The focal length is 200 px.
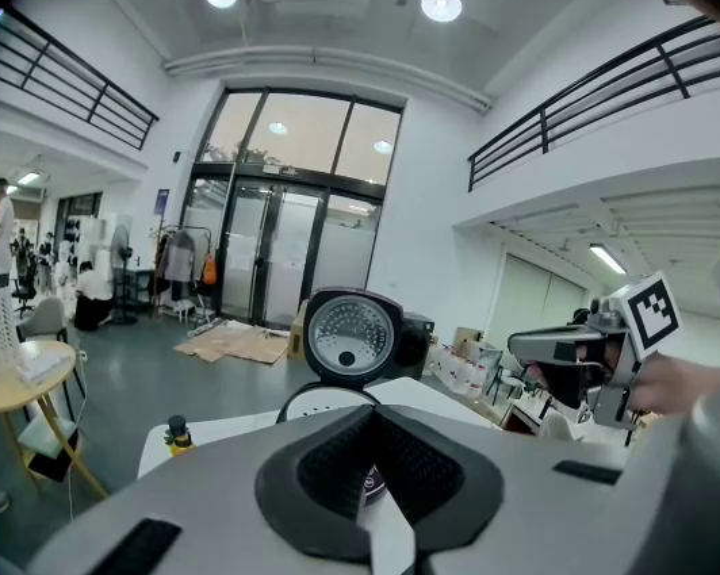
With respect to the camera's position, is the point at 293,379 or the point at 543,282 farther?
the point at 543,282

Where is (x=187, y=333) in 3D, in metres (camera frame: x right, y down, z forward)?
(-2.412, 0.591, 2.345)

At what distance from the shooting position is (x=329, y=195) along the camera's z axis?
126.06 inches

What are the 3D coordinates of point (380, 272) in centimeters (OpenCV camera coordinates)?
(32.4, -23.4, 315.5)

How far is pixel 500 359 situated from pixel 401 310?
3322mm

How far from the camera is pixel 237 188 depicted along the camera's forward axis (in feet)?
9.975

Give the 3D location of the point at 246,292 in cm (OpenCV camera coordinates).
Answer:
(-188.5, 6.8, 319.5)

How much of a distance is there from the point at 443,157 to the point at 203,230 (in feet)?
13.258

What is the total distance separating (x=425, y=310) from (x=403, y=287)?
53.1cm

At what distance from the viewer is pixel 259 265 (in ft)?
10.426

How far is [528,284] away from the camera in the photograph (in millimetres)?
3444

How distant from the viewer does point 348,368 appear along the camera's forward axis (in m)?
0.551

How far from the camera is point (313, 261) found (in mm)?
3260

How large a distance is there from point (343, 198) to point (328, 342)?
10.381 feet

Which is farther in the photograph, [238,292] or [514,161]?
[238,292]

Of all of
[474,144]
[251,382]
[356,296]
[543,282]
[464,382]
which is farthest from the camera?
[543,282]

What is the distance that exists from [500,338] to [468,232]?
2176 mm

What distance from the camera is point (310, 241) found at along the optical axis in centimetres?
322.9

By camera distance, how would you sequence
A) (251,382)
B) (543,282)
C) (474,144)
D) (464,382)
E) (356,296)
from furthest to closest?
(543,282), (474,144), (464,382), (251,382), (356,296)

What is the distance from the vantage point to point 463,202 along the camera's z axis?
2.861 m

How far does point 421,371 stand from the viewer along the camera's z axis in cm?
249.1

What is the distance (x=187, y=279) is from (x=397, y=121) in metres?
4.501

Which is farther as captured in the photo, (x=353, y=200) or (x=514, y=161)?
(x=353, y=200)
